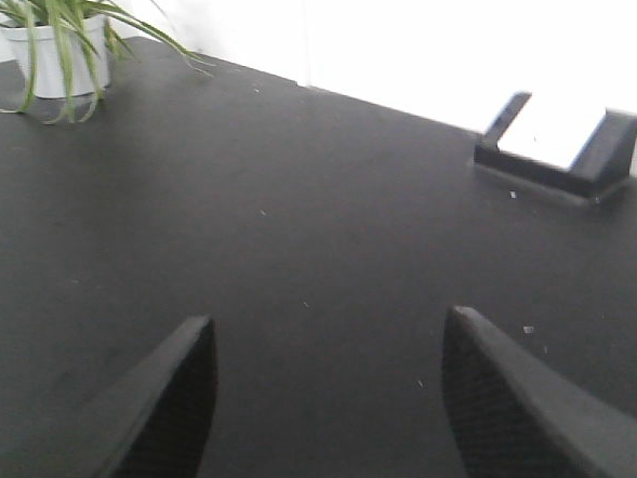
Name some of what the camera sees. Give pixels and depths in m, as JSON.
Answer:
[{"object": "potted plant", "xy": [55, 36], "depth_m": 0.876}]

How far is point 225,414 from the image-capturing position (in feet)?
1.197

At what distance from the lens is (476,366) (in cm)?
9.8

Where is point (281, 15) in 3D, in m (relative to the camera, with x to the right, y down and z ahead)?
(-0.067, -0.412, 0.973)

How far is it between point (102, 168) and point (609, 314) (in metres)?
0.619

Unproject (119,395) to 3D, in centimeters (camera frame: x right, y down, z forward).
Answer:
(-3.1, 2.4, 8.6)

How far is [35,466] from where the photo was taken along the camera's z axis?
0.217 ft

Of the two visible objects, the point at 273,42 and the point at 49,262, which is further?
the point at 273,42

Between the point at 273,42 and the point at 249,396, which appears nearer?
the point at 249,396

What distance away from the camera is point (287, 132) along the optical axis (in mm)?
814

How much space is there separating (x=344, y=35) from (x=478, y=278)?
546 millimetres

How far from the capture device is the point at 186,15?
1.236 m

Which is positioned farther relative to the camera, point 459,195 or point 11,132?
point 11,132

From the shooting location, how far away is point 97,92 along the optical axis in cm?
96.3

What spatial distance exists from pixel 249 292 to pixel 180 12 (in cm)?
100.3

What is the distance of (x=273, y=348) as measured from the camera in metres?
0.416

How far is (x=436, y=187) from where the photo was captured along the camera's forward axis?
2.073 ft

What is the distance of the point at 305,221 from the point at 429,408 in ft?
0.886
